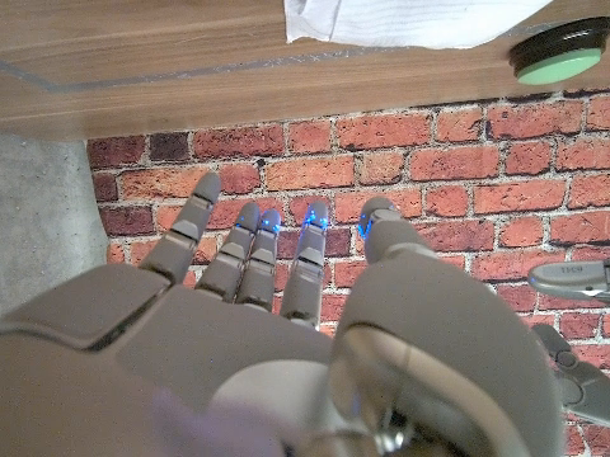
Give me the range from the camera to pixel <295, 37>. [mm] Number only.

281

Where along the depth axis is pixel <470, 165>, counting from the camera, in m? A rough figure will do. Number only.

0.61

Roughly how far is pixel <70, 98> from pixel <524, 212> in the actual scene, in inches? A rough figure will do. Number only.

32

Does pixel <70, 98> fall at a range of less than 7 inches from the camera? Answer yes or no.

no

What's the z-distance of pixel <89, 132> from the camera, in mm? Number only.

515

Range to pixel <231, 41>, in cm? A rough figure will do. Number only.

27

